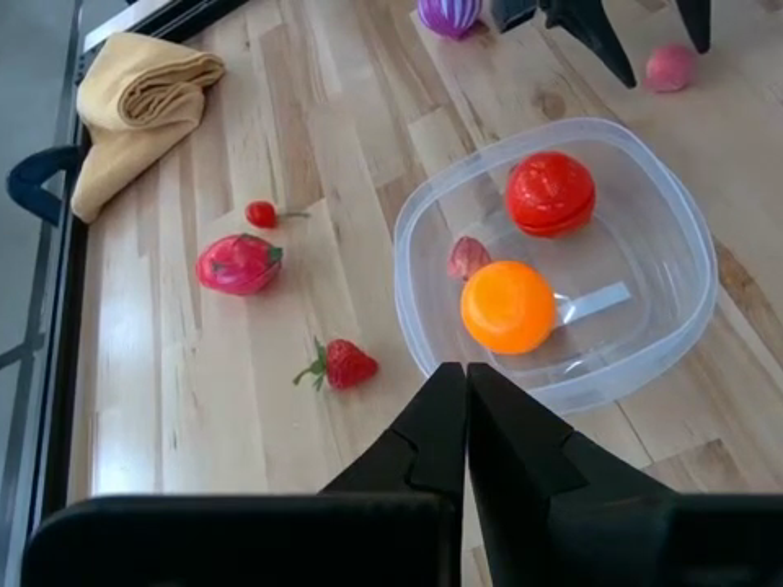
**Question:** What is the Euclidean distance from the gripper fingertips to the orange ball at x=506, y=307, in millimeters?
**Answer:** approximately 181 millimeters

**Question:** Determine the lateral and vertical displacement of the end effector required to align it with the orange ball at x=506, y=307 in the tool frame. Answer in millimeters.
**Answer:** right by 33 millimeters and down by 47 millimeters

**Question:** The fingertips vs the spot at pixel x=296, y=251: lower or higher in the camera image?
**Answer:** lower

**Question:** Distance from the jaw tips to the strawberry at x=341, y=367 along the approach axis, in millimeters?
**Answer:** approximately 209 millimeters

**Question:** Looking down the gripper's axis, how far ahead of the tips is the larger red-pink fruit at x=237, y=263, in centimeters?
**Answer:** approximately 28.3 centimeters

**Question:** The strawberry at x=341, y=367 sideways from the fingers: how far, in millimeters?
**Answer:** left by 65 millimeters

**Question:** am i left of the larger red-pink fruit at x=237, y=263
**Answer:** no

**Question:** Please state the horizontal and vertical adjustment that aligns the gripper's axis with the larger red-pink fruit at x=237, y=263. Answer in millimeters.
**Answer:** left by 152 millimeters and down by 55 millimeters

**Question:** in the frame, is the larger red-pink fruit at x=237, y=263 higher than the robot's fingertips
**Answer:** yes

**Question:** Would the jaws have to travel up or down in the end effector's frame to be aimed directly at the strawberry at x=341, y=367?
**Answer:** down

